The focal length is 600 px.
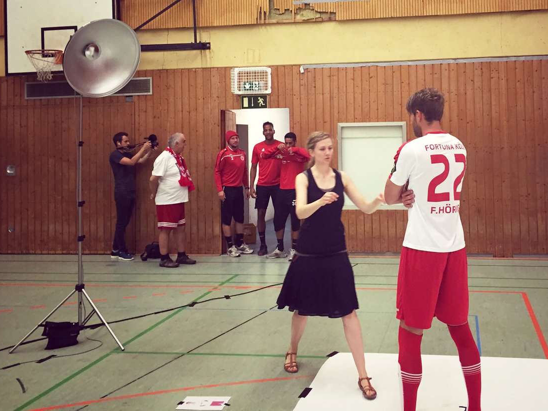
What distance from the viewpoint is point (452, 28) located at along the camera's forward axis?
9.12 m

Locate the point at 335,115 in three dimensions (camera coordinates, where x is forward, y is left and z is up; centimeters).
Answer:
(953, -98, 143)

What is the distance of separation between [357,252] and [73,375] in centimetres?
605

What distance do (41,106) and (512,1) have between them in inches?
307

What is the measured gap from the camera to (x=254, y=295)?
6695mm

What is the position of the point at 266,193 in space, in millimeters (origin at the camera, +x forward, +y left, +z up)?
(9304, 124, 194)

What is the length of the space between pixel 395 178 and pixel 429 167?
0.60ft

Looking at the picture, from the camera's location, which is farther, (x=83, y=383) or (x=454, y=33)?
(x=454, y=33)

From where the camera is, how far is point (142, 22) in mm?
9964

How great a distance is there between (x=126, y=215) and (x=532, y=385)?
716cm

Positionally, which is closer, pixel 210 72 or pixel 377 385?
pixel 377 385

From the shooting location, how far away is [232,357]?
458cm

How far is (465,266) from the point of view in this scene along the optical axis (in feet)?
10.4

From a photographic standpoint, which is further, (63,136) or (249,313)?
(63,136)

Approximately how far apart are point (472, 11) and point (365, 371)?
6920mm

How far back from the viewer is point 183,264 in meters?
9.03

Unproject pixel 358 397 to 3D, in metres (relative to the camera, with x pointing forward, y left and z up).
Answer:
(3.71, -0.53, -1.19)

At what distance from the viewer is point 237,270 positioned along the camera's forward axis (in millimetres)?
8319

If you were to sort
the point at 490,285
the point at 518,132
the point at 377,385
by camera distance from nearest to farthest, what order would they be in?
the point at 377,385 → the point at 490,285 → the point at 518,132

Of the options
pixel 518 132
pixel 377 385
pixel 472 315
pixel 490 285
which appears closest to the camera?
pixel 377 385

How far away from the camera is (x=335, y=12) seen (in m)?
9.43

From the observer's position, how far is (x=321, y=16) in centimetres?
949

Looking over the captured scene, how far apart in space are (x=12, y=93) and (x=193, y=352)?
757cm
